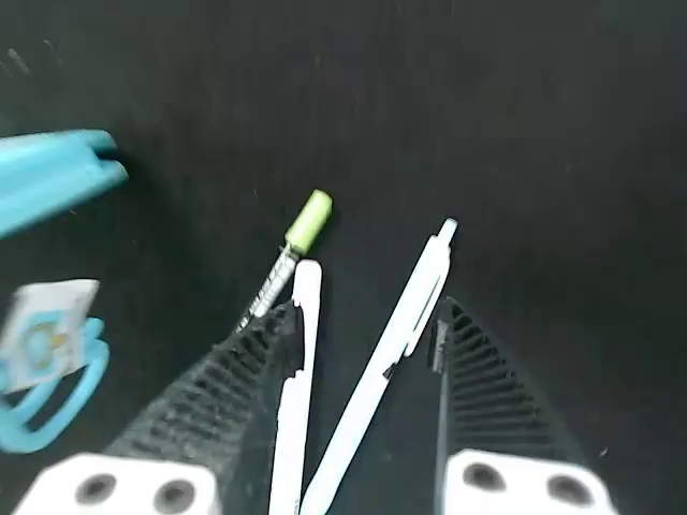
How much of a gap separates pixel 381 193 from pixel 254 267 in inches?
2.63

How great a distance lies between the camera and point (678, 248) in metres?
0.210

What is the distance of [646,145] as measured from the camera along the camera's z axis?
21.6cm

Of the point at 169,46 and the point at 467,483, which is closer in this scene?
the point at 467,483

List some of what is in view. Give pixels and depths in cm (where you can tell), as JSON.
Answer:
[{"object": "tag", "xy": [44, 327]}, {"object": "green-capped pen", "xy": [307, 223], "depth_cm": 21.4}]

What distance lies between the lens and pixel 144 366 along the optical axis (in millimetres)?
218

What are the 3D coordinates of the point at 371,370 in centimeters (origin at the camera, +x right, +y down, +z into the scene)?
(1.5, 5.2, 21.0)

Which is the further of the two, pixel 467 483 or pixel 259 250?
pixel 259 250

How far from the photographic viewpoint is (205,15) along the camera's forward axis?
9.36 inches

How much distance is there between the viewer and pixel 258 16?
236mm

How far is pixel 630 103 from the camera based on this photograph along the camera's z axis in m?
0.219

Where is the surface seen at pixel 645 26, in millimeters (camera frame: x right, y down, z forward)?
(141, -103, 223)

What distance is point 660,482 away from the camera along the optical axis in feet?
0.656

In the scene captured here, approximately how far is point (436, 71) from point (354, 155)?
0.179 feet

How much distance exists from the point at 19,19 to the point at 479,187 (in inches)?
9.50

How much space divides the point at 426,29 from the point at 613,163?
0.104 metres

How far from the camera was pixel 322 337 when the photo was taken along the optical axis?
8.49 inches
